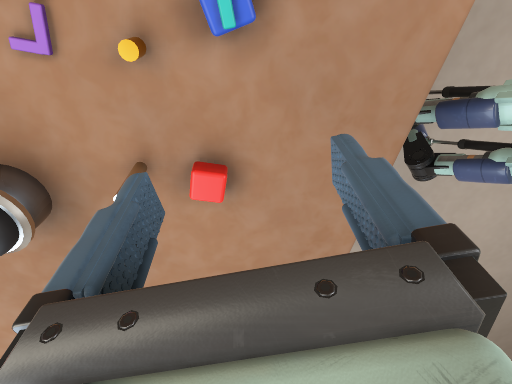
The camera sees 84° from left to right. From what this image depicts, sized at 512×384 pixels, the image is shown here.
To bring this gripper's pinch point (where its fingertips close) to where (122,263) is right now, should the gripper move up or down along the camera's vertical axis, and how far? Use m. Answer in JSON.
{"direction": "down", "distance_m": 0.036}

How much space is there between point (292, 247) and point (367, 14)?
14.46 inches

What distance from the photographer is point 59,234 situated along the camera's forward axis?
0.48 metres

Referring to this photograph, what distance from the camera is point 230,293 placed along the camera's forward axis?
0.207 ft

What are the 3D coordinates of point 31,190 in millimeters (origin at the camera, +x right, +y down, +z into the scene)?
(-319, -2, 407)

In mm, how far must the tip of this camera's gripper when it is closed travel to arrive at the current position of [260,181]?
290

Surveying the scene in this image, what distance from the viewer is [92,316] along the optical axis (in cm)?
6.5

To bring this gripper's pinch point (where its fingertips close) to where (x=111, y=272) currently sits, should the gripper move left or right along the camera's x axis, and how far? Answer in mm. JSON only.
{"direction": "left", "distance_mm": 44}

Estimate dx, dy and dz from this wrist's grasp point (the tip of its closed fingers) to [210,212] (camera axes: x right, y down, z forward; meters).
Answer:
(-0.068, 0.042, 0.317)

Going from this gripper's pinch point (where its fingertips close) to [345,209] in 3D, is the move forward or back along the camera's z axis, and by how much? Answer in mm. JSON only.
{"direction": "back", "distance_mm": 23}

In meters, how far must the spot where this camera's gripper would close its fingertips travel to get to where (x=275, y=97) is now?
0.25

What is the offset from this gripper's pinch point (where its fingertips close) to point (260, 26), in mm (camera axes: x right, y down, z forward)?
(12, -182, 175)

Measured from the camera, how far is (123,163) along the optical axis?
414 mm

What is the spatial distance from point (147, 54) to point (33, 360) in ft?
1.16

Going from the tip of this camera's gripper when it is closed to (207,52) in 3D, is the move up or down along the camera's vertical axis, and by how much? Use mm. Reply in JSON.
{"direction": "up", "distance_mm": 158}

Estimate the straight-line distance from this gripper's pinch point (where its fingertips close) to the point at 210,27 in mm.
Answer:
222

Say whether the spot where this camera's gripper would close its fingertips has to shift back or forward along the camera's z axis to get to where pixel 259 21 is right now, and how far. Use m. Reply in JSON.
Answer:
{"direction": "forward", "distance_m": 0.172}

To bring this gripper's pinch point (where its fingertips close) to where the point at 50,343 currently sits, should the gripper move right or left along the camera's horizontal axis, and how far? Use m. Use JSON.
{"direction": "left", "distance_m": 0.037}

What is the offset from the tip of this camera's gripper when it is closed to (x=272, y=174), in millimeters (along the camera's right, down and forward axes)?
(32, -19, 283)

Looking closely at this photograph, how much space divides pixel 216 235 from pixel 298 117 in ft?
0.80
